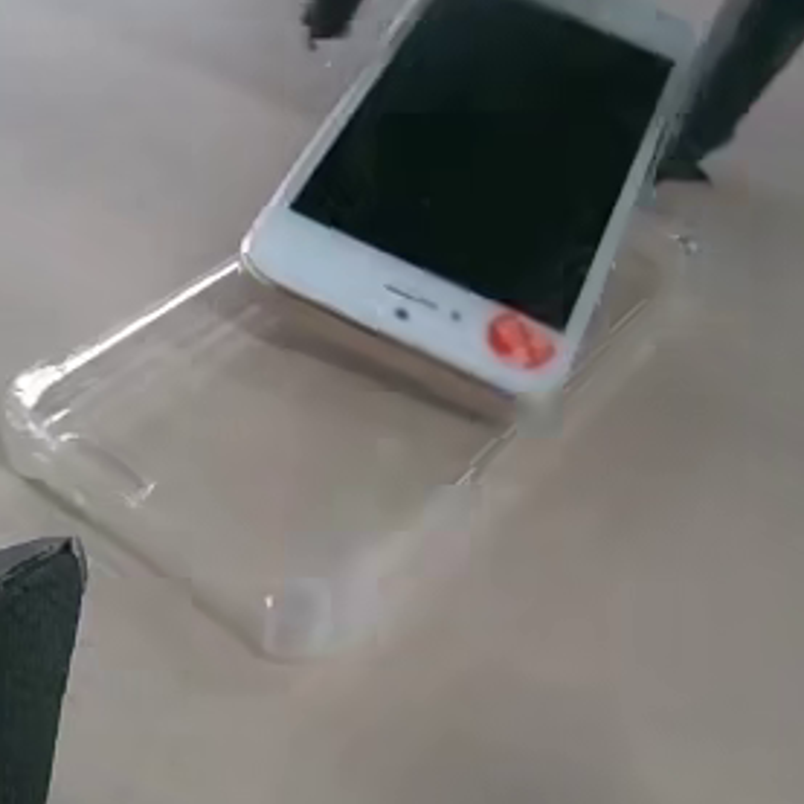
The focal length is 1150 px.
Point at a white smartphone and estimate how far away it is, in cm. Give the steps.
Pixel: (457, 204)
Edge pixels: (349, 92), (626, 219)
Size in pixels = sqrt((626 - 349)^2 + (219 - 92)^2) = 305 px
Actual size ≈ 5.4 cm
Distance from the camera = focal length * actual size / size in pixels = 1150 * 5.4 / 305 = 20.4 cm
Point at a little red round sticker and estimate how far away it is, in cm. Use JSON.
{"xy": [515, 341], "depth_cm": 18.1}
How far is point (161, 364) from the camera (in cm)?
17.2
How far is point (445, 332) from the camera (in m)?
0.179
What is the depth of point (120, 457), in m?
0.158
